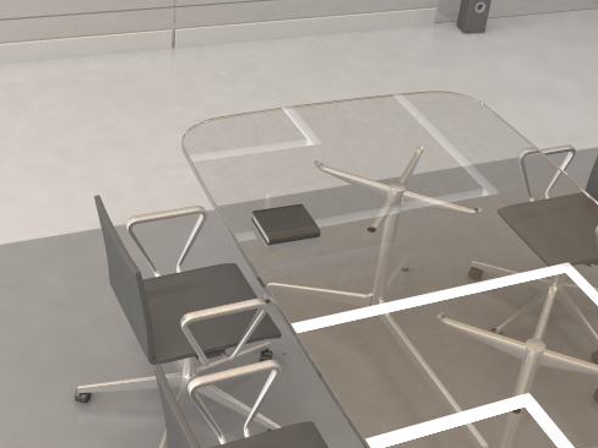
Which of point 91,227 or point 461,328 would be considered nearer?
point 461,328

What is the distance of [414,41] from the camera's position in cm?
663

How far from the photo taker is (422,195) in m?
3.87

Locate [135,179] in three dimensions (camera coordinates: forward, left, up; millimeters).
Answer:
(5086, 748, 205)

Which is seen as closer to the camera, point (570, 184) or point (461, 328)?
point (461, 328)

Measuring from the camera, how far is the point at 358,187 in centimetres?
387

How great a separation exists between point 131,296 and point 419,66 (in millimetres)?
3380

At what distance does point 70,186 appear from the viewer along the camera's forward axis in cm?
499

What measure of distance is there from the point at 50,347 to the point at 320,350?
1.38 m

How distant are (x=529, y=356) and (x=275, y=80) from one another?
3174 millimetres

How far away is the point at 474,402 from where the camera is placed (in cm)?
302

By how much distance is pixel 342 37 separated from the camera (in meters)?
6.56

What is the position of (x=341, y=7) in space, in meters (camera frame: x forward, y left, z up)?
(6.51, -0.26, 1.29)

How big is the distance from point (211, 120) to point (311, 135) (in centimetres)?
38

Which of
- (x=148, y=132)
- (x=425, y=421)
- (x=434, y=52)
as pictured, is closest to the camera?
(x=425, y=421)

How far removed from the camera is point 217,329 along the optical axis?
362 centimetres

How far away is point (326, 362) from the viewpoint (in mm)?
3095

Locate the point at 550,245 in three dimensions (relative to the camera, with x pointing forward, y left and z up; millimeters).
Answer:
(3684, -866, -73)

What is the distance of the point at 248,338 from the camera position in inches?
137

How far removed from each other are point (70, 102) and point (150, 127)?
452mm

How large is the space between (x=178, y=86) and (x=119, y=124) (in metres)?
0.51

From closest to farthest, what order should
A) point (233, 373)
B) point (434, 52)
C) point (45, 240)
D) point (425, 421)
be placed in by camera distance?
1. point (425, 421)
2. point (233, 373)
3. point (45, 240)
4. point (434, 52)

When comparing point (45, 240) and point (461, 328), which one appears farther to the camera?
point (45, 240)
